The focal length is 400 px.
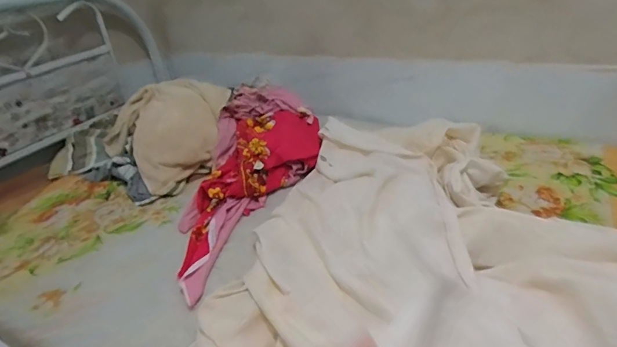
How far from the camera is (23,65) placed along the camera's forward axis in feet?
4.290

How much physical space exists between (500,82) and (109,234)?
1.419 m

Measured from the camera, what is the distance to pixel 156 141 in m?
1.230

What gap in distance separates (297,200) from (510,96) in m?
1.018

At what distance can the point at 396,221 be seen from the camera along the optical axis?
842 mm

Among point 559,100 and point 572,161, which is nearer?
point 572,161

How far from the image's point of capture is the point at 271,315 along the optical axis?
2.264ft

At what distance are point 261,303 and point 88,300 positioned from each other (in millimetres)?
403

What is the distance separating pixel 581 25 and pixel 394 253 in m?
1.124

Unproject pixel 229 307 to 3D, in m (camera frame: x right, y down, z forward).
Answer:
(-0.142, 0.241, 0.726)

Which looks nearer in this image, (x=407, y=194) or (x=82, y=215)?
(x=407, y=194)

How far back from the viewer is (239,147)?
1.250 meters

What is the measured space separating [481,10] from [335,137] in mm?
730

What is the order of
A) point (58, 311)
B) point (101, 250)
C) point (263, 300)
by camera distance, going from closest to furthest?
point (263, 300) < point (58, 311) < point (101, 250)

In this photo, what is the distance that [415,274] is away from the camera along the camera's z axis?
0.731 m

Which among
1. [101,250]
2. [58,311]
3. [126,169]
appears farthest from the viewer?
[126,169]

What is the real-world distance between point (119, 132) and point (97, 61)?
13.19 inches

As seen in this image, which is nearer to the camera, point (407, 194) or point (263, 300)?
point (263, 300)

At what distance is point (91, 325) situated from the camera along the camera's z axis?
0.794 meters

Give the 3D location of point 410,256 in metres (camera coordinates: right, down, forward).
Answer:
(0.194, 0.156, 0.762)

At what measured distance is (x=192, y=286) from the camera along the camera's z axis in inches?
33.24

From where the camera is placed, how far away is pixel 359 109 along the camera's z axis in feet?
5.375

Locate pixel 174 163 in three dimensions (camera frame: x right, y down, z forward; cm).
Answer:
(-40.4, -2.9, 121.4)
